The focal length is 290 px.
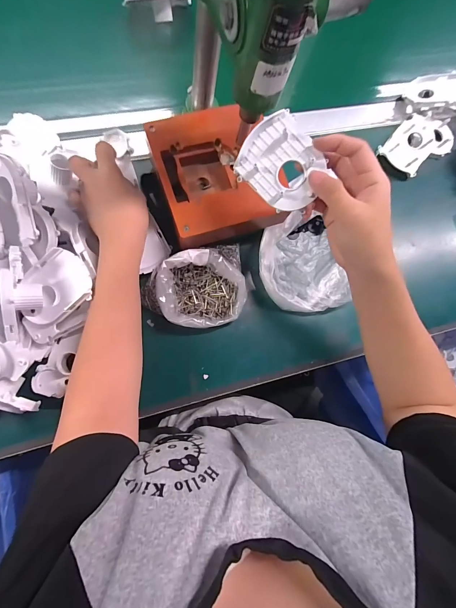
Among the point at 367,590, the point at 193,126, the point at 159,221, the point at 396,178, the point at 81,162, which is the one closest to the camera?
the point at 367,590

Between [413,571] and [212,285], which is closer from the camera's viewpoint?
[413,571]

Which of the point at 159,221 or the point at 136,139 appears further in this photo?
the point at 159,221

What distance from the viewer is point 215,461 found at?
26.9cm

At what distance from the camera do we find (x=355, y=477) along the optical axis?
0.781ft

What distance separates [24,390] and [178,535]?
0.804 ft

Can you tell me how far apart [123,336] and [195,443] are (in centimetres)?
13.9

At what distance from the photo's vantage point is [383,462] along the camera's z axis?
25.0 cm

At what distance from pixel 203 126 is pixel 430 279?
1.415 feet

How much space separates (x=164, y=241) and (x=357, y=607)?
375 mm

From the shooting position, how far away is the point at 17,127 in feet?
1.218

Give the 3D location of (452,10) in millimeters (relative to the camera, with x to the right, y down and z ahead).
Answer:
(541, -705, 741)

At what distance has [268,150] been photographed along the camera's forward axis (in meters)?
0.279

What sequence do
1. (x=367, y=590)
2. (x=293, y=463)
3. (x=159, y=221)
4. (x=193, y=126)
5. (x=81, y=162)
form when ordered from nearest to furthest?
(x=367, y=590)
(x=293, y=463)
(x=81, y=162)
(x=193, y=126)
(x=159, y=221)

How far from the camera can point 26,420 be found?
0.342 metres

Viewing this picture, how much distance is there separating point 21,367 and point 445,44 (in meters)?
1.157

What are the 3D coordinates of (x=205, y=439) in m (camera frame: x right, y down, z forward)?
(-0.024, 0.143, 0.300)

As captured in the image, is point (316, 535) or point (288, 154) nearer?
point (316, 535)

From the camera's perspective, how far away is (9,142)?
35.0 centimetres

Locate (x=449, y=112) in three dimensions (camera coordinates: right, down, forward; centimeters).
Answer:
(38.5, -33.1, 52.8)

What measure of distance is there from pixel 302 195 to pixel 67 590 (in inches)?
13.41

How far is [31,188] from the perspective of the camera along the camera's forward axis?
303mm

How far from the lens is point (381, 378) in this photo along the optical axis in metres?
0.352
